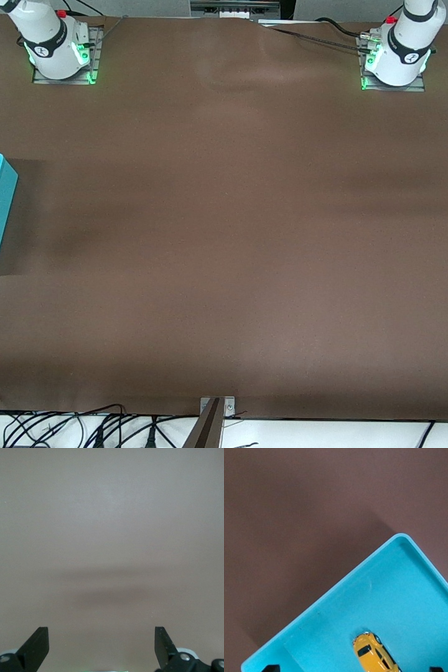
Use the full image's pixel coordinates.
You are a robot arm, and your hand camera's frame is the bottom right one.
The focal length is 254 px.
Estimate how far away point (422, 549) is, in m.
0.404
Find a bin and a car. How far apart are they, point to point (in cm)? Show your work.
Bin: at (437, 619), depth ≈ 41.7 cm
Car: at (378, 661), depth ≈ 40.9 cm
Difference in the image plane ≈ 11.9 cm
Depth difference = 41.7 - 40.9 = 0.8 cm
Straight-line distance = √(difference in the image plane² + depth difference²) = √(11.9² + 0.8²) = 11.9 cm
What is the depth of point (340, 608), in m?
0.443
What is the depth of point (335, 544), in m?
0.426
